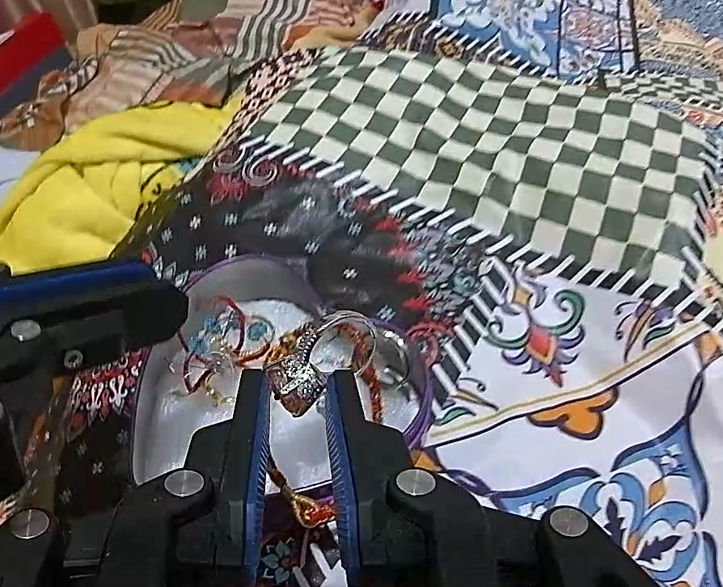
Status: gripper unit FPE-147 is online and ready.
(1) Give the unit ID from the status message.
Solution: FPE-147
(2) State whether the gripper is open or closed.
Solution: Partly open
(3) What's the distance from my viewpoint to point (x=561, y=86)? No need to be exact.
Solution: approx. 10 in
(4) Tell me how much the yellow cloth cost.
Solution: Can't tell from the photo
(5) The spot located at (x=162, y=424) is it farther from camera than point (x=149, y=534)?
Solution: yes
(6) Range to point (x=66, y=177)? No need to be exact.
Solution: approx. 14 in
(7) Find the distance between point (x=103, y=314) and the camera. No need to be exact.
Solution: approx. 4 in
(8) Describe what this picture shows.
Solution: A black gripper with blue-edged jaws is at a shiny ring-like piece of jewelry above a purple-rimmed box of trinkets, on a colorful patchwork fabric with a yellow cloth nearby.
